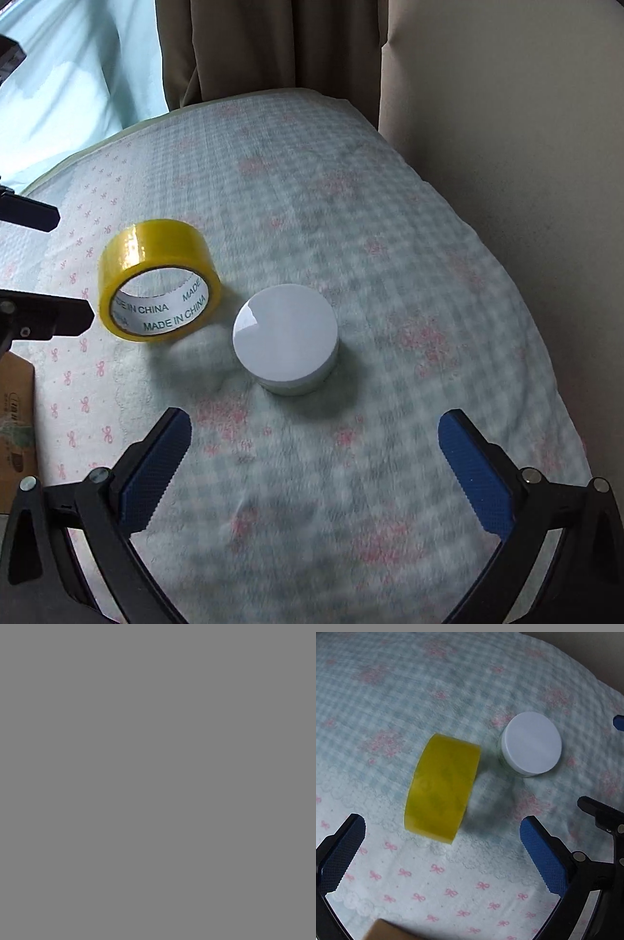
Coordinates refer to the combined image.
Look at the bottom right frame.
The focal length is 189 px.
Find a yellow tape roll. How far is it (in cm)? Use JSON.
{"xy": [441, 787], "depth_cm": 13.2}
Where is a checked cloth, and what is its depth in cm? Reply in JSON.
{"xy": [412, 683], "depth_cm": 25.1}
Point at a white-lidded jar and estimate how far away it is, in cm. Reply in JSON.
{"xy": [532, 747], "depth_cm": 18.1}
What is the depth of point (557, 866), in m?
0.063
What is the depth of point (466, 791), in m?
0.132
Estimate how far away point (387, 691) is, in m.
0.252
